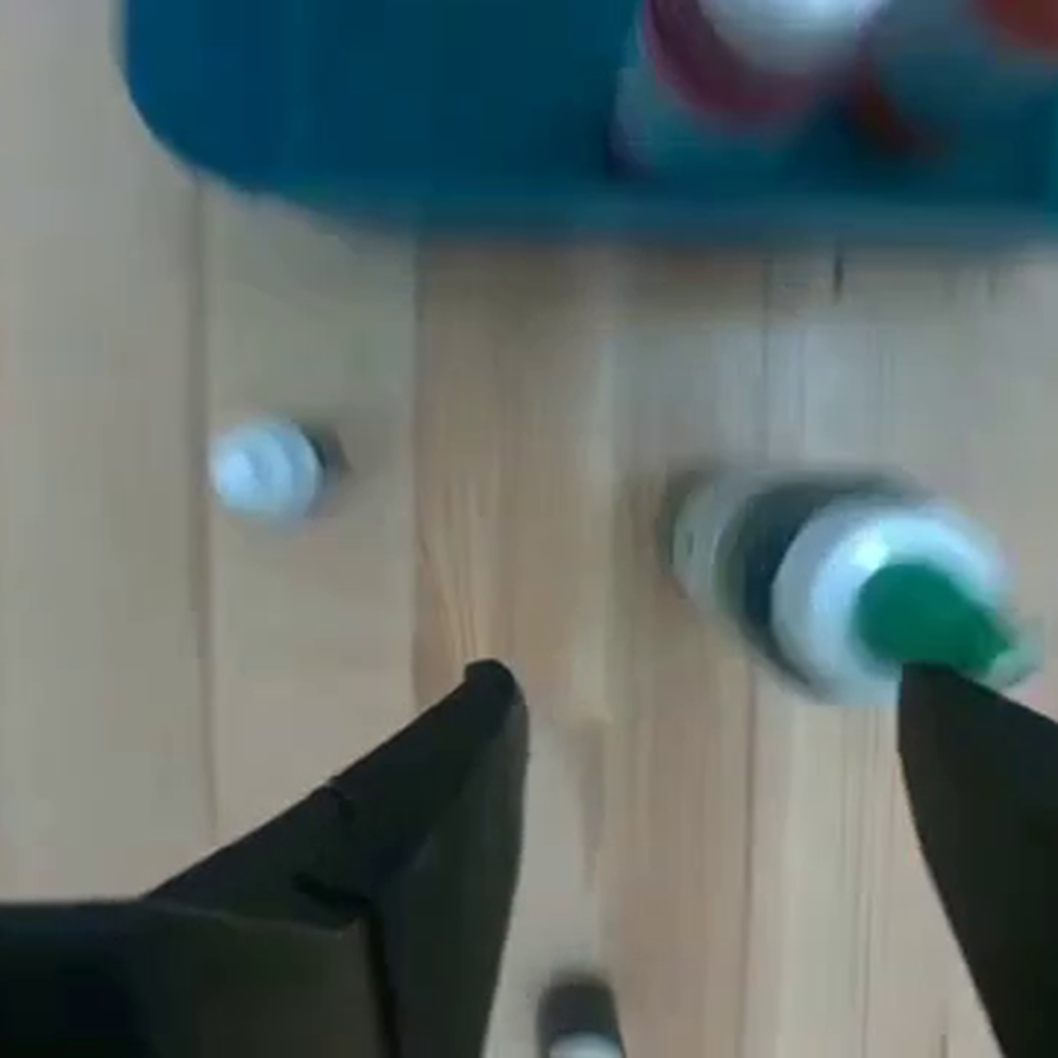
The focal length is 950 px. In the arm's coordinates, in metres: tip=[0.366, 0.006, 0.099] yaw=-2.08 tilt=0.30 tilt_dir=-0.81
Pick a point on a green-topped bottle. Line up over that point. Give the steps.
Green-topped bottle: pixel (856, 589)
Spot straight below the gripper: (628, 579)
Gap right in the image ≈ 0.019 m
Gap up in the image ≈ 0.011 m
Image right, in the arm's axes = (cos(yaw), sin(yaw)) = (cos(-2.08), sin(-2.08)) = (-0.487, -0.873)
Image up, in the arm's axes = (-sin(yaw), cos(yaw)) = (0.873, -0.487)
Move = gap right × image right + gap up × image up = 0.019 × (-0.487, -0.873) + 0.011 × (0.873, -0.487) = (0.000, -0.022) m
Target = tip + move = (0.366, 0.006) + (0.000, -0.022) = (0.366, -0.016) m
Distance to move = √(0.000² + (-0.022)²) = 0.022 m
Already lined up (within 0.02 m)? 0.022 ≥ 0.02, so no
